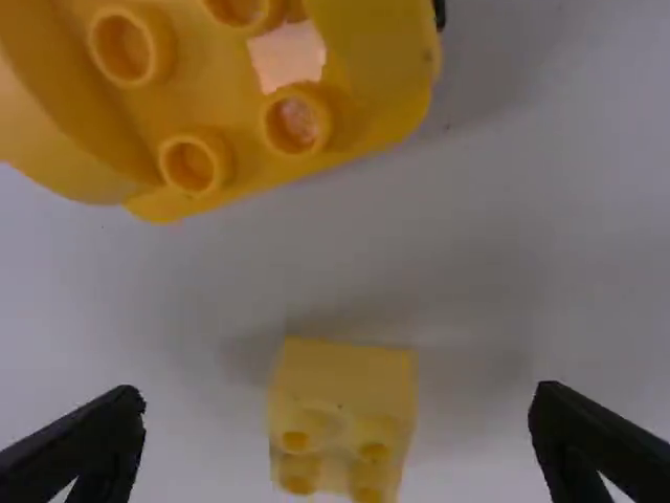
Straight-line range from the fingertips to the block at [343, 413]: 11 millimetres.
